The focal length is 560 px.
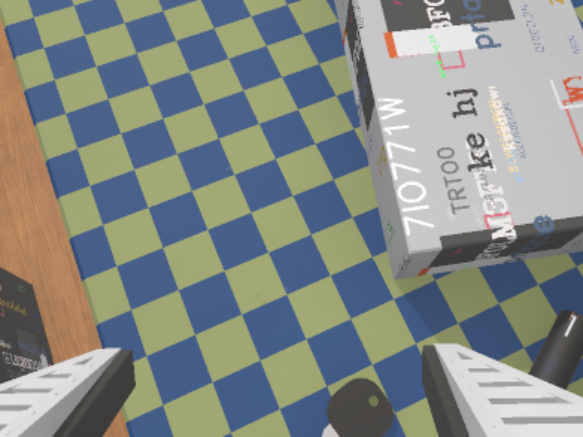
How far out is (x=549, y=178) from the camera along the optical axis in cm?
20.6

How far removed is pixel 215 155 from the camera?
25.4cm

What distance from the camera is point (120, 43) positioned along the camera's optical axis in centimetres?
27.5

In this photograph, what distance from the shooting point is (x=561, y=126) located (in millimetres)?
214

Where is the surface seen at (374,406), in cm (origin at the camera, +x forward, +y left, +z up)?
(21.3, -3.2, -7.1)

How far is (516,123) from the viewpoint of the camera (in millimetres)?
215

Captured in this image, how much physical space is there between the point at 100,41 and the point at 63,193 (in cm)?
8.0

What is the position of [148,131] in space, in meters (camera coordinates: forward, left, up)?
(0.258, 0.064, 0.039)

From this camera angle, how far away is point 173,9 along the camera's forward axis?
283 millimetres

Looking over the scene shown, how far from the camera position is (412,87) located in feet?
0.726

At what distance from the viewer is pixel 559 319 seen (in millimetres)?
216
